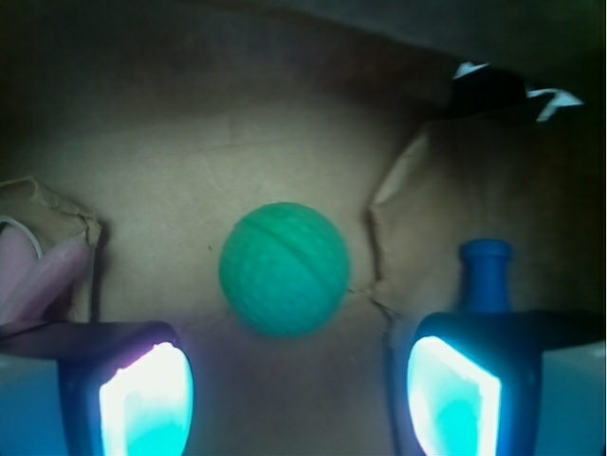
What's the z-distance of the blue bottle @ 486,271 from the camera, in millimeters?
123 millimeters.
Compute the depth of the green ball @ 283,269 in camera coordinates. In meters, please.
0.09 meters.
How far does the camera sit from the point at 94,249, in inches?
4 inches.
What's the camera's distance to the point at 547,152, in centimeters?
12 centimeters.
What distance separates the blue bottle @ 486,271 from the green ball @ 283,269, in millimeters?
88 millimeters.
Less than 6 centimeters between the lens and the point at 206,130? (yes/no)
No.
